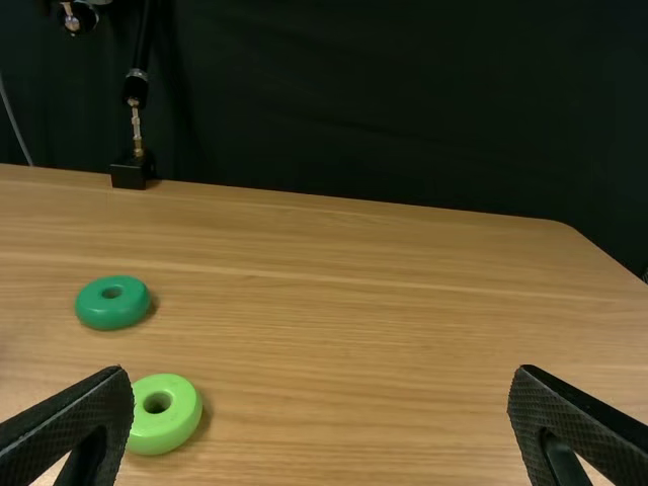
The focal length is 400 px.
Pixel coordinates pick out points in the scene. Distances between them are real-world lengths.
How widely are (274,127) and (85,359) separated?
487 millimetres

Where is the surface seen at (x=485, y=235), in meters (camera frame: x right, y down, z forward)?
(0.247, -0.014, 0.577)

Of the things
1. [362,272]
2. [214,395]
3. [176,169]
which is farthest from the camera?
[176,169]

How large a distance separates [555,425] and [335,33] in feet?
2.105

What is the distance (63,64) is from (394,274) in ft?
1.970

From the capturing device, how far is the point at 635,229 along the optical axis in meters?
0.744

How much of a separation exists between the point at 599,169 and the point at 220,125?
674 mm

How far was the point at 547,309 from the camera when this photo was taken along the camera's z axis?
43.1 cm

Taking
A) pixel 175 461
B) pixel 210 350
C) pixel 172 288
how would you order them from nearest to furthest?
pixel 175 461
pixel 210 350
pixel 172 288

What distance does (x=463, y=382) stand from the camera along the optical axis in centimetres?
32.2

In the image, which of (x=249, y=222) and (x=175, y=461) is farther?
(x=249, y=222)

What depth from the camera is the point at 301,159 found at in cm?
69.7

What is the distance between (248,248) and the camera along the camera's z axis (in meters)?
0.462

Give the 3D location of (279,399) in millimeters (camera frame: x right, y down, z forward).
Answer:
(-27, 113, 285)

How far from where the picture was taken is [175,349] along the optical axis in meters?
0.314

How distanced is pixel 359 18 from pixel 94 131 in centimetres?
47.0

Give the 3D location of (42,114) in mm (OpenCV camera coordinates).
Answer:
(-458, -216, 645)

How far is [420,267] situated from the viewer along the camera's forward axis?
0.474 metres

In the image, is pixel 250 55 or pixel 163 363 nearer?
pixel 163 363

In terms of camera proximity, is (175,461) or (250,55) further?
(250,55)

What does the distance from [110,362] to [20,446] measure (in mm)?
262

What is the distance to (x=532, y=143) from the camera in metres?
0.674

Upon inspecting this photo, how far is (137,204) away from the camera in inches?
20.74
